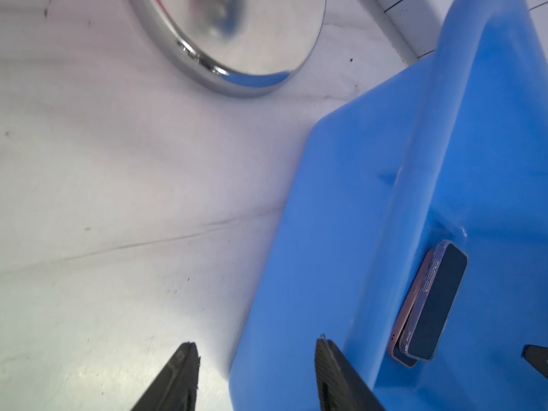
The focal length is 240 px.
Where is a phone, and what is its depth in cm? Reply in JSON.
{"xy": [427, 320], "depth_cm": 29.7}
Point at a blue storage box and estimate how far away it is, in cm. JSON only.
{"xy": [408, 167], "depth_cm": 10.1}
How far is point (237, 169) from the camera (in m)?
0.192
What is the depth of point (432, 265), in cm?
30.0
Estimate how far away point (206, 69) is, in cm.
15.7
